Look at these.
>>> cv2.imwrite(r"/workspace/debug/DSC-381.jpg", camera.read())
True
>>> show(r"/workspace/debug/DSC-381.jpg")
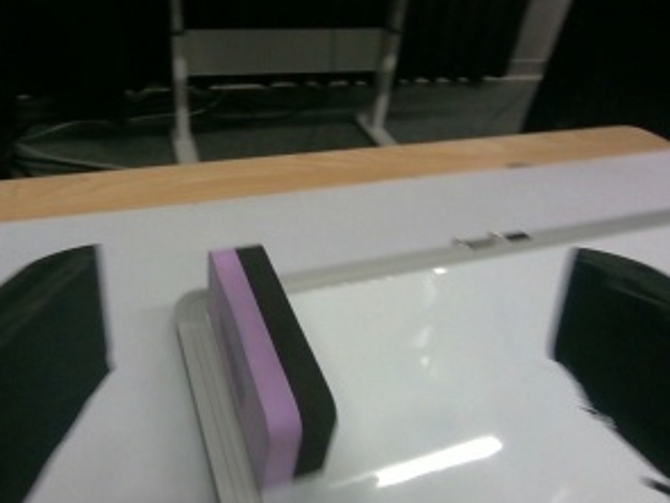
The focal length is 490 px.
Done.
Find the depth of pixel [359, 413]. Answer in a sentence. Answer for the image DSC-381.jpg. The z-distance from the camera to pixel [359, 413] is 240 mm.
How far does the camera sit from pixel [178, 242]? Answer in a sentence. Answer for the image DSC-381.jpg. Pixel [178, 242] has a depth from the camera of 333 mm.
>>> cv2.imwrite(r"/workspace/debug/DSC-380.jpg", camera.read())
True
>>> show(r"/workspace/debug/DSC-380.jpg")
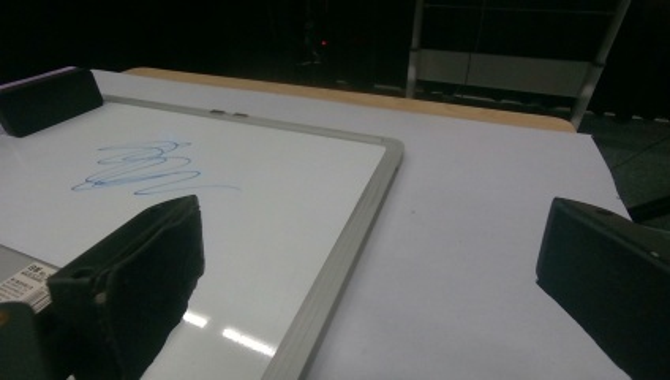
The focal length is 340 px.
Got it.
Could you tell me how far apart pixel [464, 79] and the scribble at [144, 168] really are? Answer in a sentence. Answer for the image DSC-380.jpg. The direct distance between pixel [464, 79] and the scribble at [144, 168] works out to 1596 mm.
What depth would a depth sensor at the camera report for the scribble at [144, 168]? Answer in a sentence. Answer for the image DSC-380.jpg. Along the camera's viewing axis, the scribble at [144, 168] is 326 mm out.
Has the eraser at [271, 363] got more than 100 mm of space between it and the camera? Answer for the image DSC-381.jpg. Yes
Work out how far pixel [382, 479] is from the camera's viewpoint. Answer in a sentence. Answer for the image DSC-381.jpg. In camera coordinates, pixel [382, 479] has a depth of 217 mm.
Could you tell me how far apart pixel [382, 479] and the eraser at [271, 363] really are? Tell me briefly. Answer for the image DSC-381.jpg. Straight-line distance, pixel [382, 479] to the eraser at [271, 363]: 75 mm.
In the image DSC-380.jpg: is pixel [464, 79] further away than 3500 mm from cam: No
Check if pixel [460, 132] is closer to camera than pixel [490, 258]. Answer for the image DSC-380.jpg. No
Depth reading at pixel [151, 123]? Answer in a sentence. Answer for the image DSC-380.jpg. Pixel [151, 123] has a depth from the camera of 408 mm.
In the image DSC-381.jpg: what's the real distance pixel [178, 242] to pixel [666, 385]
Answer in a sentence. From pixel [178, 242] to pixel [666, 385] it is 304 mm.
